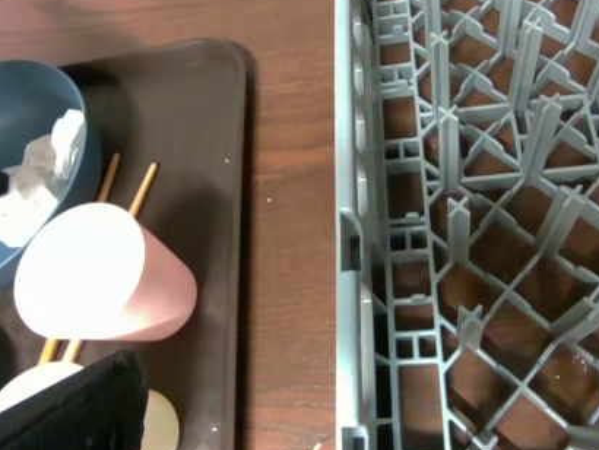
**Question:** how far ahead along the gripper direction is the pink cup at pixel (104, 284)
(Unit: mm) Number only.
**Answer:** 141

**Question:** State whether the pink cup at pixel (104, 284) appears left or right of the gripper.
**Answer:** left

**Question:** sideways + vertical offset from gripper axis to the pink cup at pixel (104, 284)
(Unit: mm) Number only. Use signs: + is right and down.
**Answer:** [-141, 67]

